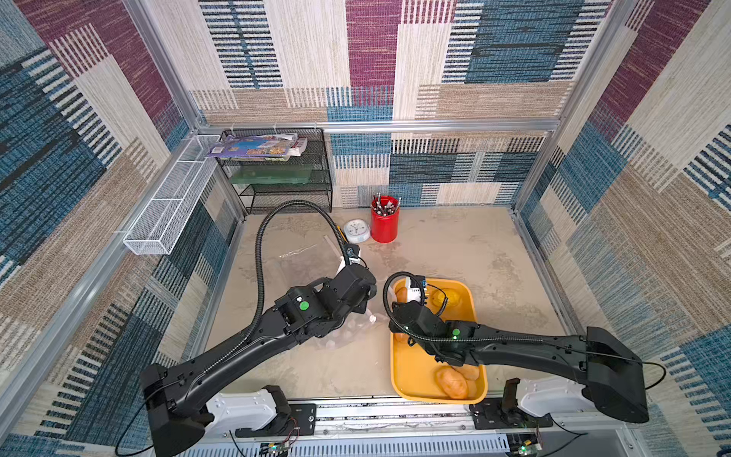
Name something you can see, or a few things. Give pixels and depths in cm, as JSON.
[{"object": "green tray in rack", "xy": [256, 173], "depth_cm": 100.1}, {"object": "colourful book on rack", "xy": [269, 146], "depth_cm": 83.3}, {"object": "black wire shelf rack", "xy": [276, 171], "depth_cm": 105.8}, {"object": "red ribbed pen cup", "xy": [384, 224], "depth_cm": 110.5}, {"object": "white round clock", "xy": [355, 231], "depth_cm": 111.6}]
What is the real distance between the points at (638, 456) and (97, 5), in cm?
160.4
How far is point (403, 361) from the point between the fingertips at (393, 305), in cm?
17.3
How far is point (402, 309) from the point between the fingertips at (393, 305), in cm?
19.1
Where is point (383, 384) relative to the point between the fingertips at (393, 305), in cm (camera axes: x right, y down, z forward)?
-2.7, 21.6, -1.1
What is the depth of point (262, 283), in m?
0.485
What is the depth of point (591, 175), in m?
0.855
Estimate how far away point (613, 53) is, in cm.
77.8
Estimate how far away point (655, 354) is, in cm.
68.1
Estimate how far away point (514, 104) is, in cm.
92.6
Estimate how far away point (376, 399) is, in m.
0.814
